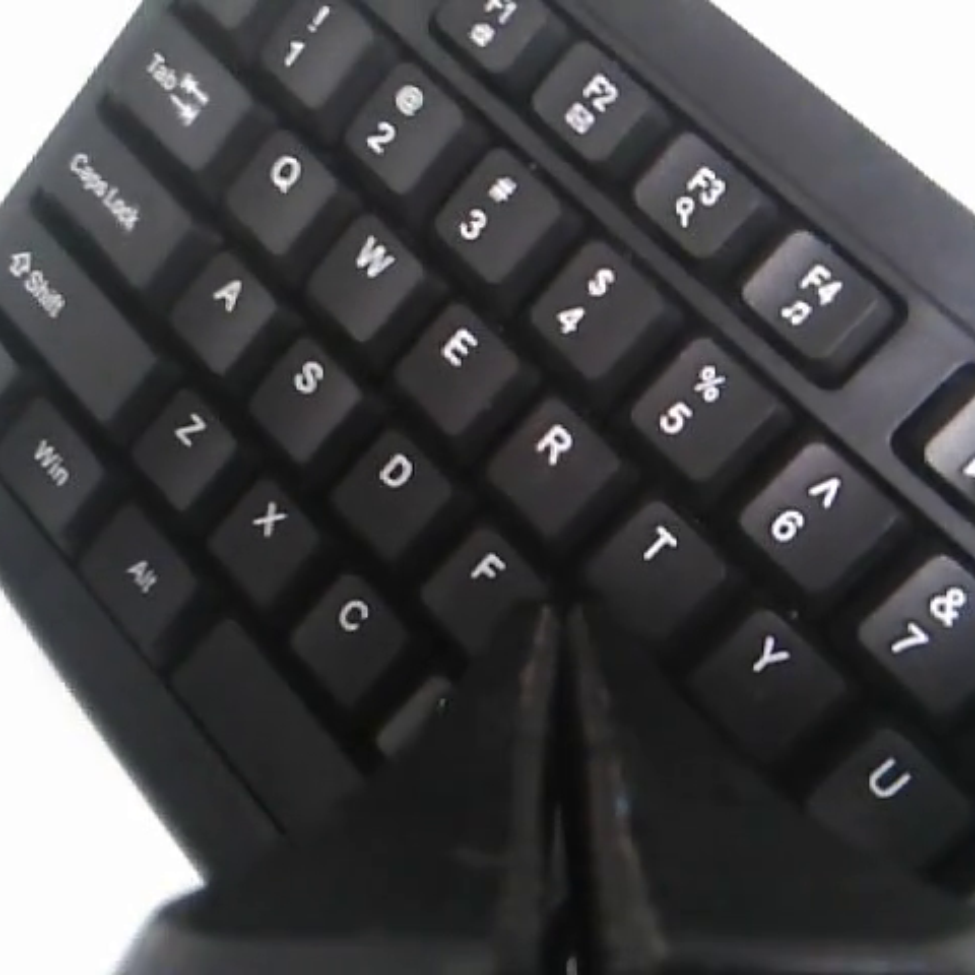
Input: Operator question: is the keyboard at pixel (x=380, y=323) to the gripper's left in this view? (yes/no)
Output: yes
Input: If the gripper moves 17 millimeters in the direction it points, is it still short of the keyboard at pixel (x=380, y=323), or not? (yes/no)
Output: yes
